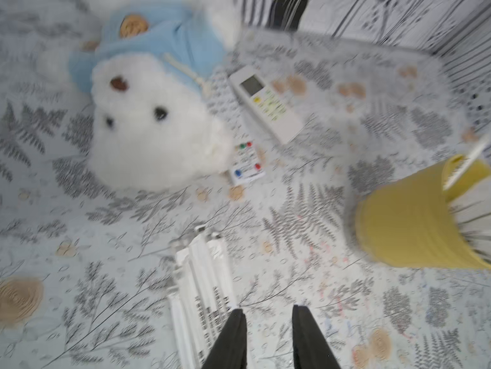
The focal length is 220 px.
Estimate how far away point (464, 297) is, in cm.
39.7
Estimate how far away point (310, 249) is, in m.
0.314
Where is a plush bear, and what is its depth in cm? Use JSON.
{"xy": [162, 142], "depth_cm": 19.7}
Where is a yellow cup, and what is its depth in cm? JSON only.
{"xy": [407, 231], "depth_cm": 23.5}
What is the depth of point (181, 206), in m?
0.269
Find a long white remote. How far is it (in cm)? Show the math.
Pixel: (281, 121)
Edge pixels: (236, 71), (295, 135)
Span in the image = √((295 − 236)² + (135 − 71)²) = 87 px
Actual span ≈ 12.9 cm
Depth = focal length × actual span / span in the image = 220 × 12.9 / 87 = 32.6 cm
